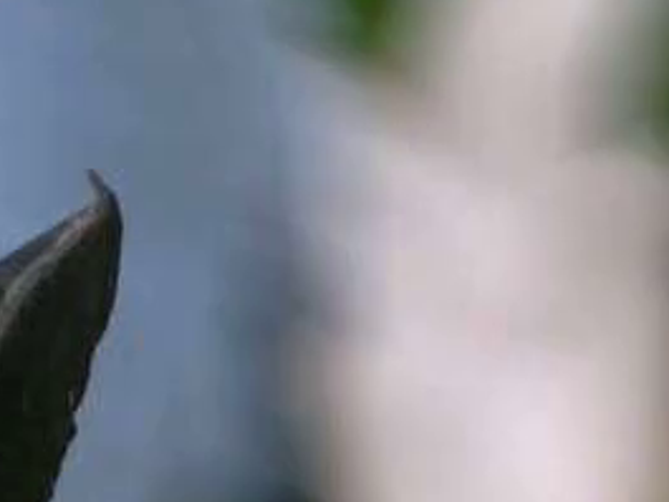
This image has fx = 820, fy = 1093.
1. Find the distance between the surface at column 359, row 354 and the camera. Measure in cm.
about 68.1 centimeters
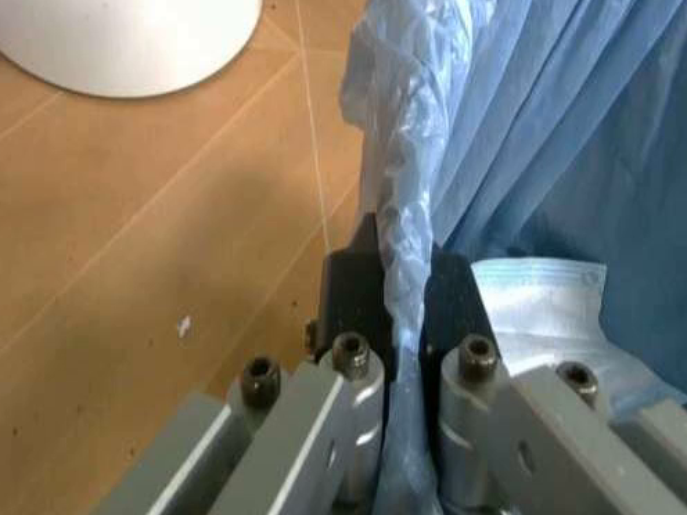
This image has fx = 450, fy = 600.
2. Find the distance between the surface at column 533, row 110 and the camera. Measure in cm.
about 18.4 centimeters
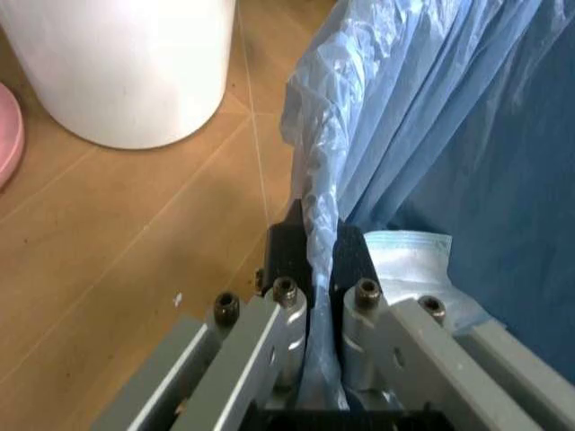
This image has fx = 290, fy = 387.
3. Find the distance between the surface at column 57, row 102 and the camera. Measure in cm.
about 42.8 centimeters
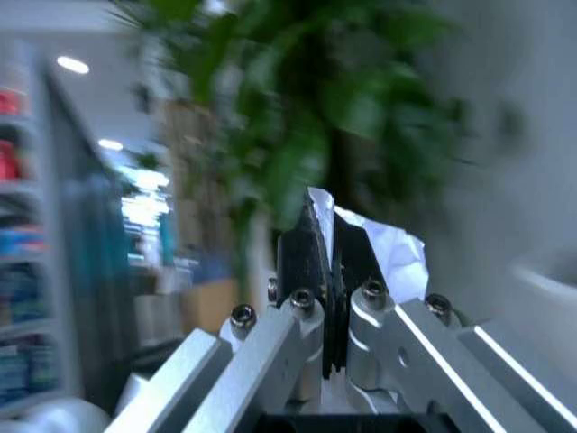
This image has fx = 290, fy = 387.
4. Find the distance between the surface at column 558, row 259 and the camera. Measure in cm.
about 75.5 centimeters
